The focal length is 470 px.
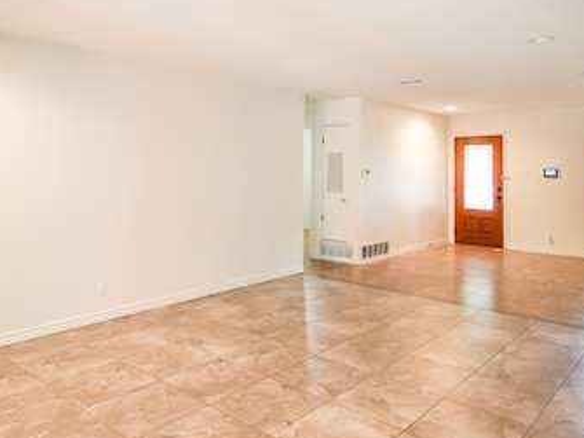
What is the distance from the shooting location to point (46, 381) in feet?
11.4

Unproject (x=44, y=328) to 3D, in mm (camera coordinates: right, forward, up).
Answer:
(-2211, 4400, -954)

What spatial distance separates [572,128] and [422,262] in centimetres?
352

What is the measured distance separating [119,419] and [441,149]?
7.80 meters

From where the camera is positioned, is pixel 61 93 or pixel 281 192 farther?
pixel 281 192

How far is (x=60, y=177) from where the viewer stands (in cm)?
434

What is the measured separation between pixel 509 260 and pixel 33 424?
693 cm

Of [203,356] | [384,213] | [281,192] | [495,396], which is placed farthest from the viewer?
[384,213]

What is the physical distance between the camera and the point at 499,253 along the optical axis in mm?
8298

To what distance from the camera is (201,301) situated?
18.0ft

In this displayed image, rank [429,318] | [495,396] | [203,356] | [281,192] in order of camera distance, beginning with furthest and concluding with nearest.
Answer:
[281,192], [429,318], [203,356], [495,396]

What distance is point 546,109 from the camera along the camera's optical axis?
7967 millimetres

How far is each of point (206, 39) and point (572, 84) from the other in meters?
4.71

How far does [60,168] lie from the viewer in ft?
14.2

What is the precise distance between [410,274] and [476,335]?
7.95 feet

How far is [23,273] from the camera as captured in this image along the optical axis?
4222 millimetres

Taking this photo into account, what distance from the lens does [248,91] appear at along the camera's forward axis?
5800 mm

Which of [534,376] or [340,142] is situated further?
[340,142]

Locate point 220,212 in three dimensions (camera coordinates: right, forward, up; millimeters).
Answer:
(-851, 5681, 112)

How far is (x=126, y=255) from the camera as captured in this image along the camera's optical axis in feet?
16.0

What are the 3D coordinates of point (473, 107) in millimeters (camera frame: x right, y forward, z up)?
(3184, 7965, 1978)

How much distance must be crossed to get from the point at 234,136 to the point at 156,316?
224 centimetres

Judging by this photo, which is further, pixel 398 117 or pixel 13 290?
pixel 398 117
